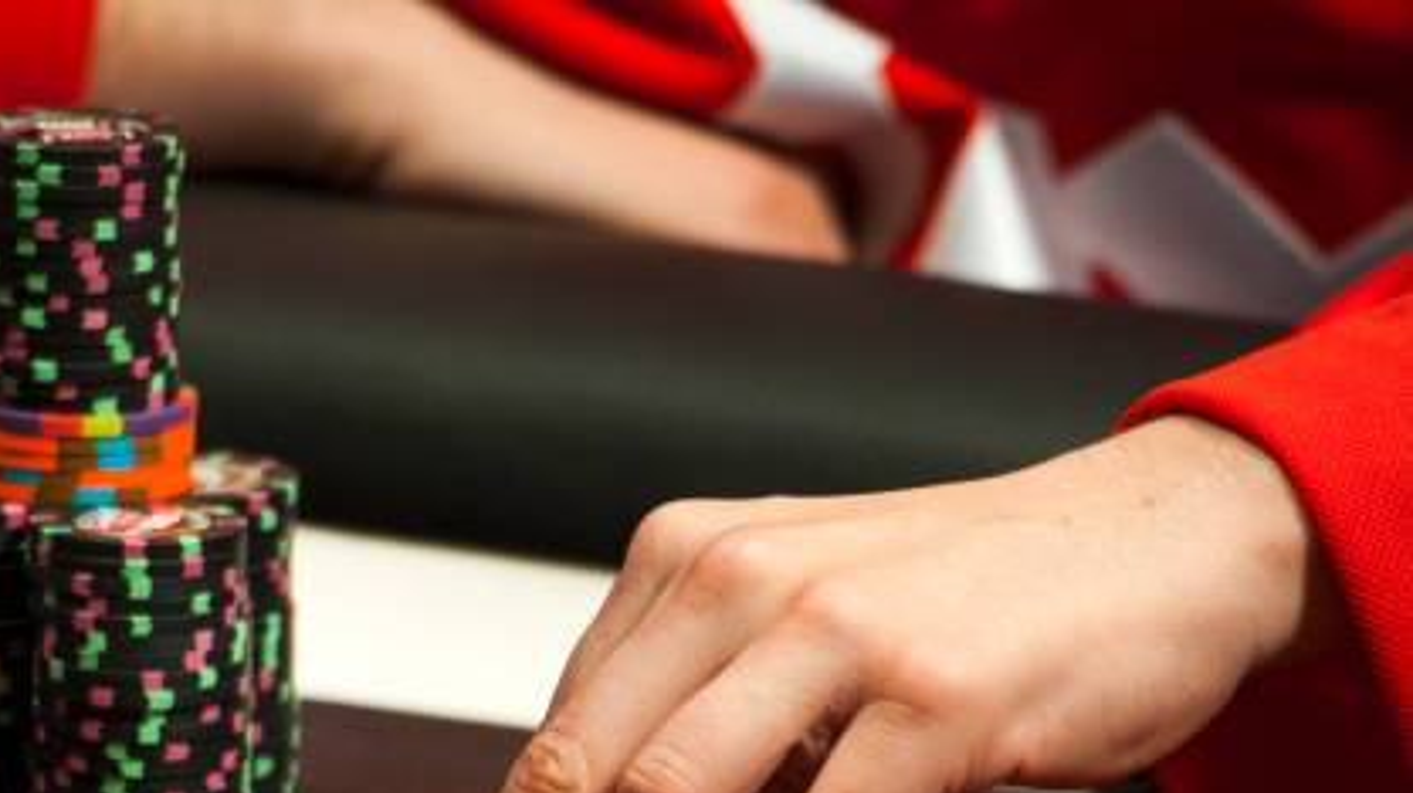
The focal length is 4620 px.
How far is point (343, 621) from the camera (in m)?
1.054
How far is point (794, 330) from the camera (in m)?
1.080
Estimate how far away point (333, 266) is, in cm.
113.4
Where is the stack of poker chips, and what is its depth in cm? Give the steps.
Location: (72, 313)
Opposite edges: (69, 113), (79, 506)
Size in pixels = √((79 − 69)² + (506 − 113)²) = 393 px
Real size ≈ 7.3 cm
Depth = focal length × real size / size in pixels = 4620 × 7.3 / 393 = 85.8 cm
